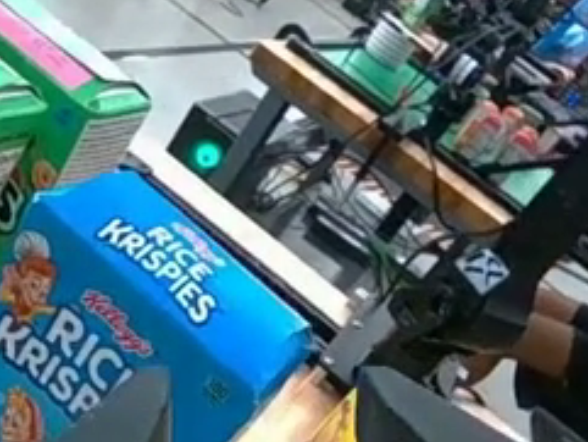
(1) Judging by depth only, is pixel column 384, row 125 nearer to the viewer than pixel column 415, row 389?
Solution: No
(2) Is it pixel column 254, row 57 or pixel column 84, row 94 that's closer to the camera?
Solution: Pixel column 84, row 94
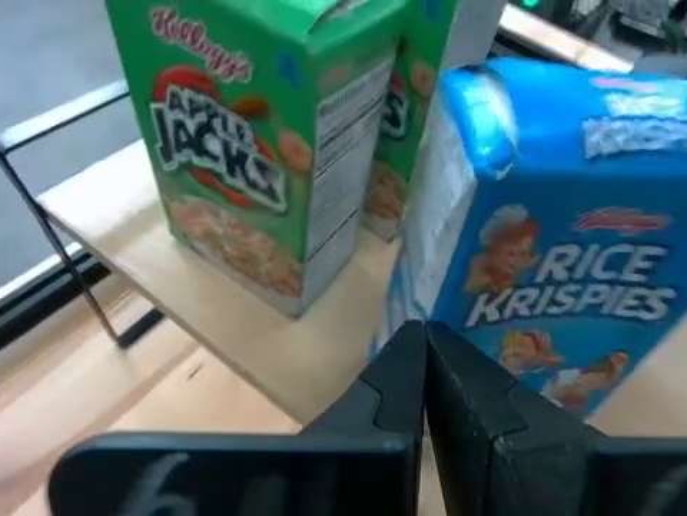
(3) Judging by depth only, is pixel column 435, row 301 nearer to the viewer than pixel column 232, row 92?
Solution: Yes
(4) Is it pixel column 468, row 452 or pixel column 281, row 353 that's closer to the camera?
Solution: Pixel column 468, row 452
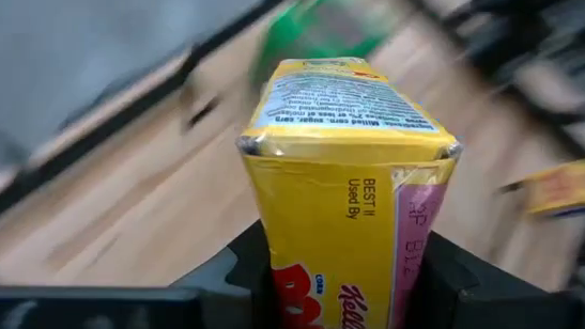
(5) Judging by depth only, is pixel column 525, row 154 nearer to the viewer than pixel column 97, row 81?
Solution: Yes
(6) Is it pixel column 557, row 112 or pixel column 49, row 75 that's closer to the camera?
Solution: Pixel column 557, row 112
